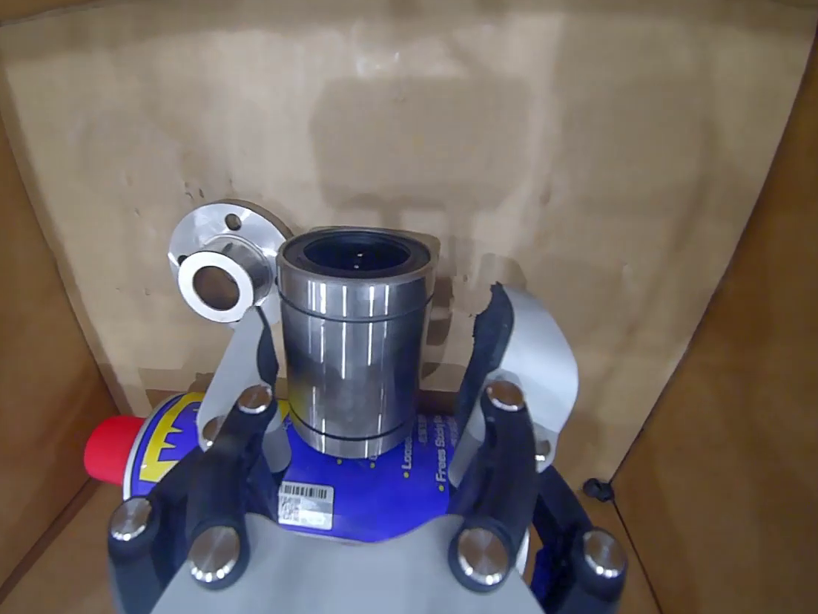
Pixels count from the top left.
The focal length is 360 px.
**Looking at the shiny metal cylinder located at (355,292), how wide is it? Reply in plain English.**
Width-wise, the shiny metal cylinder located at (355,292) comes in at 43 mm.

**Report the longest visible dimension of the shiny metal cylinder located at (355,292). Reply in plain English.**
The estimate for the length of the shiny metal cylinder located at (355,292) is 80 mm.

**Estimate the camera's range to the round flange located at (223,249). Reply in plain English.**
The round flange located at (223,249) is at a depth of 131 mm.

**How far is the round flange located at (223,249) away from the shiny metal cylinder located at (355,292)? Reply in plain English.**
The vector from the round flange located at (223,249) to the shiny metal cylinder located at (355,292) has a length of 65 mm.

**Estimate how far from the lens the shiny metal cylinder located at (355,292) is. Reply in plain English.**
From the look of it, the shiny metal cylinder located at (355,292) is 93 mm from the camera.

